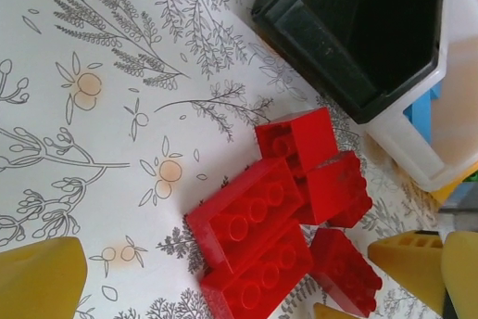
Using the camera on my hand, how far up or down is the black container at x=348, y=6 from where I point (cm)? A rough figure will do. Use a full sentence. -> Seen from the wrist camera, the black container sits off the gripper axis vertically, at 2 cm up.
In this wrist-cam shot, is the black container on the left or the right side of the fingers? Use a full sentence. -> The side of the gripper that the black container is on is the right.
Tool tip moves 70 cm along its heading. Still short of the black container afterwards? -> no
